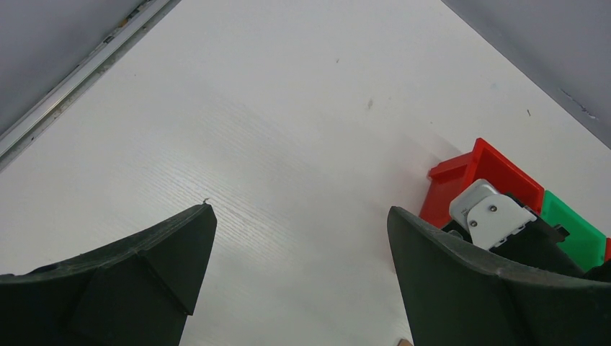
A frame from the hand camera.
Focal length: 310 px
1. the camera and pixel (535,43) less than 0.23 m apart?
no
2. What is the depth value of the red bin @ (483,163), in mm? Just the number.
394
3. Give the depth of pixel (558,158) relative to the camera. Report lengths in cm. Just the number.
54.4
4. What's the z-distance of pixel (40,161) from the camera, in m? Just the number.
0.282
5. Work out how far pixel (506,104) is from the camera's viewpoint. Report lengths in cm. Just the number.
52.6
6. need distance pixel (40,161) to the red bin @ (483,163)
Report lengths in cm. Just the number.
47.8
